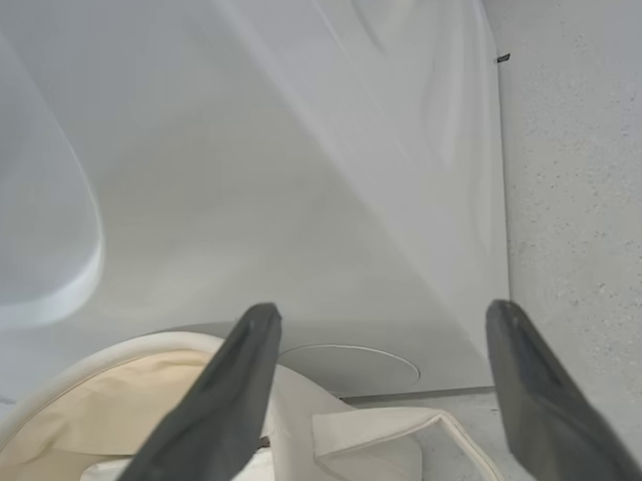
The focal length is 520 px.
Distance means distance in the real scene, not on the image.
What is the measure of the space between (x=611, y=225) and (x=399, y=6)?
0.285m

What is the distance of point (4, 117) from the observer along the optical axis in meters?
0.244

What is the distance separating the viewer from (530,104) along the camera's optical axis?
0.579 metres

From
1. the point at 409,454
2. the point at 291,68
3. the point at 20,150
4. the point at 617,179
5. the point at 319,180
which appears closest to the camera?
the point at 291,68

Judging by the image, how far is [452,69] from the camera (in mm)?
401

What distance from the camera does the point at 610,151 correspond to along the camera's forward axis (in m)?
0.489

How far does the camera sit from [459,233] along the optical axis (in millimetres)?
326

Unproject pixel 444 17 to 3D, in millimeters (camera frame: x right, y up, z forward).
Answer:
(97, 178, 406)

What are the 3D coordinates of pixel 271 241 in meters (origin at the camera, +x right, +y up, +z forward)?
(-0.024, -0.001, 0.261)

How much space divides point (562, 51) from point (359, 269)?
0.492 meters

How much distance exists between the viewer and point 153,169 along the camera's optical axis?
229 millimetres

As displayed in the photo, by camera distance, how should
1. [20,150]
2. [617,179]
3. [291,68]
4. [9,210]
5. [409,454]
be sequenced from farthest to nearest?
1. [617,179]
2. [409,454]
3. [9,210]
4. [20,150]
5. [291,68]

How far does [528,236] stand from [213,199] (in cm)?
34.7

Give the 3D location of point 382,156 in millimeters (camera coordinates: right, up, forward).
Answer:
(29, 39, 242)

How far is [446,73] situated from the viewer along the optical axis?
379mm

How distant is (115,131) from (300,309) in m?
0.153

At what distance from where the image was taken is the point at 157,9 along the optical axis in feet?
0.540

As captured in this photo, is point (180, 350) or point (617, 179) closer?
point (180, 350)

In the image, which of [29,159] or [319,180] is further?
[29,159]

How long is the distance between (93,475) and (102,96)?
352mm

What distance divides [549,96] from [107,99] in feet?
1.687

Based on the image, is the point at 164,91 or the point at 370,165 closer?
the point at 164,91

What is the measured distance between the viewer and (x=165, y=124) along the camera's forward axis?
0.205m
